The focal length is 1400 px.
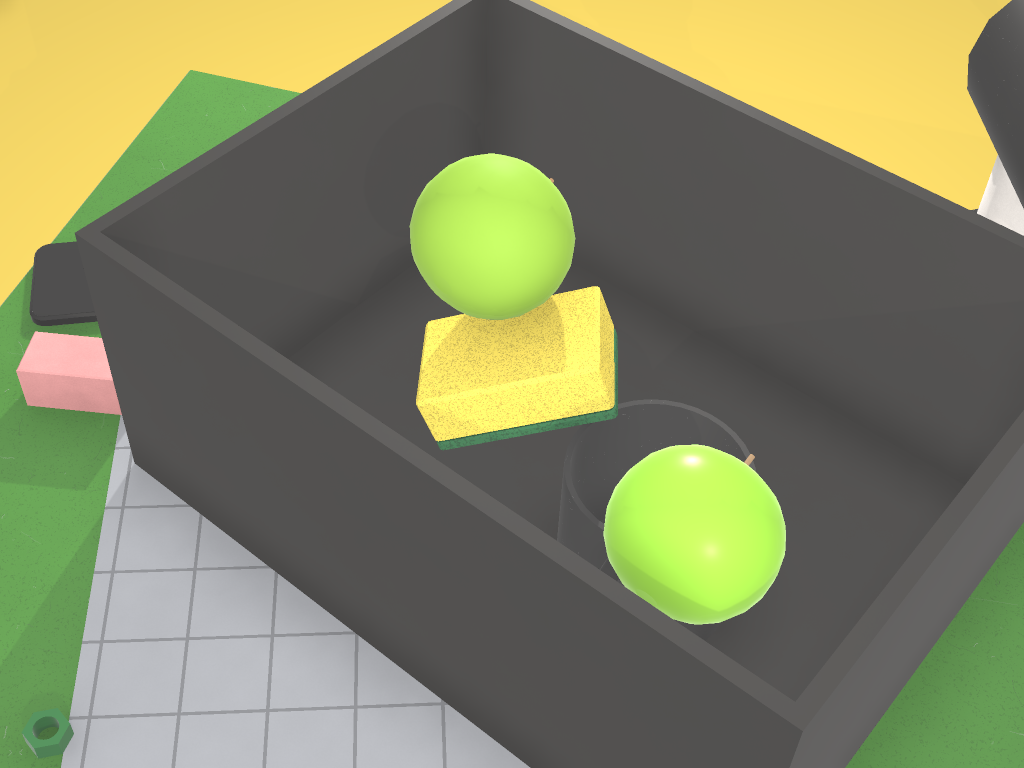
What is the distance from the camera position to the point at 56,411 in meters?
0.81

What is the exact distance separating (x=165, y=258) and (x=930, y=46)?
181.0 cm

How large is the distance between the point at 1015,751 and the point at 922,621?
11.3 cm

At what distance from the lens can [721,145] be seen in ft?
2.51

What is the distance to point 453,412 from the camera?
68.6cm

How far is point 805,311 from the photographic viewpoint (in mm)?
794

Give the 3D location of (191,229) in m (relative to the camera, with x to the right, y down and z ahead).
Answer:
(-0.163, -0.078, 0.712)

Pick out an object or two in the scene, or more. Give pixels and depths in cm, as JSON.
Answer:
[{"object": "block", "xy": [67, 374], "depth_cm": 78.8}]

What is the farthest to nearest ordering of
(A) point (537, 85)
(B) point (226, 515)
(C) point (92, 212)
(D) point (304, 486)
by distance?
(C) point (92, 212), (A) point (537, 85), (B) point (226, 515), (D) point (304, 486)

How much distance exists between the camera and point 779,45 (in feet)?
7.30

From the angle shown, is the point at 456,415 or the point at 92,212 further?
the point at 92,212

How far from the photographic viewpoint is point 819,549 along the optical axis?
756mm

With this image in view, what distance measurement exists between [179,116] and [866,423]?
1.730ft

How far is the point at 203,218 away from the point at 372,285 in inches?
6.86

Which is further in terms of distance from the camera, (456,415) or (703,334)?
(703,334)

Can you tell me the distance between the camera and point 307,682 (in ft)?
2.28

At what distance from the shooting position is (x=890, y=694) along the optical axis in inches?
26.36

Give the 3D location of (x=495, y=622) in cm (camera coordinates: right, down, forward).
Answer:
(-0.7, 10.3, 60.4)
